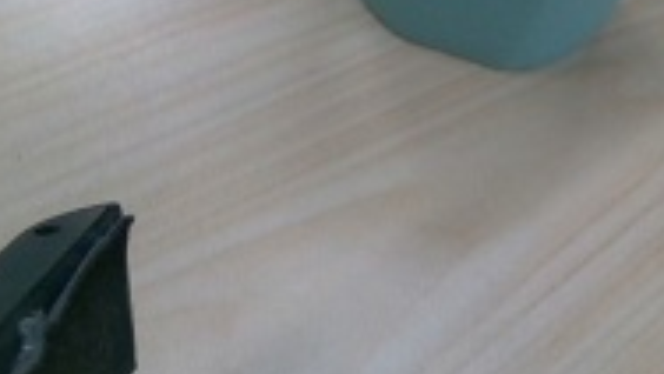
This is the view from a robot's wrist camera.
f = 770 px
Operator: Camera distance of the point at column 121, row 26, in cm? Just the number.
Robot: 18.7
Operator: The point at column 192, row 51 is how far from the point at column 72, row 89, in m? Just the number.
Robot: 0.029
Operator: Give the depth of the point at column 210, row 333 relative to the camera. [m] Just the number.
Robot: 0.145
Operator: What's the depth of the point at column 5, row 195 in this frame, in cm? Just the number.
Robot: 15.6
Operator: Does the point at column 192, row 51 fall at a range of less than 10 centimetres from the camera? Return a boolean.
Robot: false
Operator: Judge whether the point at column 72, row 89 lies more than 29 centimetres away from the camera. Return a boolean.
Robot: false
